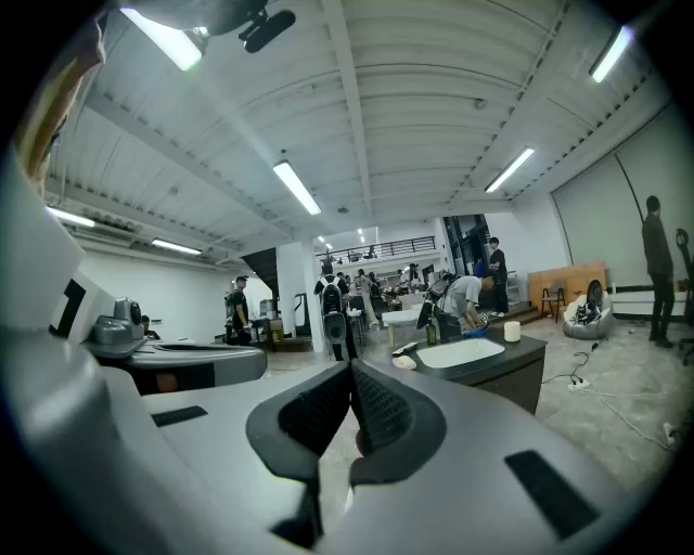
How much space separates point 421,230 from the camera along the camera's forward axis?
6.435 meters

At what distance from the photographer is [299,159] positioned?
1863mm

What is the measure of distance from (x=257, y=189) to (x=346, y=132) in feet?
5.308

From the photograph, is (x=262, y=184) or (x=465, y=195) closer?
(x=262, y=184)

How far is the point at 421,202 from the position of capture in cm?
335.2

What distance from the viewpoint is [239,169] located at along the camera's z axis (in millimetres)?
1743

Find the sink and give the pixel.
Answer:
(467, 352)

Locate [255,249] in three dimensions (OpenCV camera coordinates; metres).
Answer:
(-2.572, -0.818, 4.074)

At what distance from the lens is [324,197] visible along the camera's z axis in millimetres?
2831

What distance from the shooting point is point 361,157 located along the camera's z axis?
177.5cm

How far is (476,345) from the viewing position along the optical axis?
81.3 centimetres

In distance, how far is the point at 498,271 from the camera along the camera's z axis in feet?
9.402

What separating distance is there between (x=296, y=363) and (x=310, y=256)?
2.369m

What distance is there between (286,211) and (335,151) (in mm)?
1711

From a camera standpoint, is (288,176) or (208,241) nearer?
(288,176)

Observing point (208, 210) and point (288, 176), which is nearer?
point (288, 176)

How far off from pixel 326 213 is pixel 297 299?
7.730 feet

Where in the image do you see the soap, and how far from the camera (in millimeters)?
(405, 361), 755 millimeters

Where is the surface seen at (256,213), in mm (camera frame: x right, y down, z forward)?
(-1725, -1236, 2672)
